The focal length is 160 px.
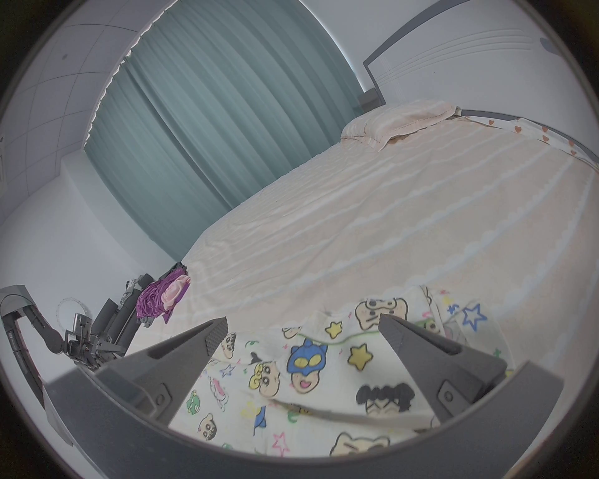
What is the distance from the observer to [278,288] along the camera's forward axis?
282 millimetres

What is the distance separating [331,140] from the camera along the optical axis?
135.7 cm

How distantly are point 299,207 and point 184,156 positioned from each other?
1.67 metres

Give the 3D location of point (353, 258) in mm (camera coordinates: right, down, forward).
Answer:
(84, 29, 239)

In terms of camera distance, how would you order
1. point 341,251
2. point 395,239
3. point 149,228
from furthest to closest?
point 149,228, point 341,251, point 395,239

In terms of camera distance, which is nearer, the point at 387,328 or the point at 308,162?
the point at 387,328

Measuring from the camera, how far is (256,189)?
5.306ft

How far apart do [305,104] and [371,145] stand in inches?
39.88

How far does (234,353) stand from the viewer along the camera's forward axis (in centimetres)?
21.2

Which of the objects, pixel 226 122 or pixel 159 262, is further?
pixel 159 262

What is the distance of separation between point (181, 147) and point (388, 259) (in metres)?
2.00

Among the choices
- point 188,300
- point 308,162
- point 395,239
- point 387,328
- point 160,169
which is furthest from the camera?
point 160,169

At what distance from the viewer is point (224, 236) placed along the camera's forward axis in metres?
0.81

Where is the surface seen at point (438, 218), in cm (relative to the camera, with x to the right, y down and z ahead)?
(20.9, -3.2, 19.3)

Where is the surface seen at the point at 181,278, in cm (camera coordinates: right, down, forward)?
(-55.3, 17.9, 64.4)

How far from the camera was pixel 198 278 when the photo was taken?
1.888 feet

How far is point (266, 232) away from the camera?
20.17 inches

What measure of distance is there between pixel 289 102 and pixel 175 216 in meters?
1.88

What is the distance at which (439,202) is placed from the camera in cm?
20.9

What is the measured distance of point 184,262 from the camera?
101.7 centimetres

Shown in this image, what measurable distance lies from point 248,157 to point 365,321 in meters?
1.65

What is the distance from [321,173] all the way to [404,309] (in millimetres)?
637

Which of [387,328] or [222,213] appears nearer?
[387,328]
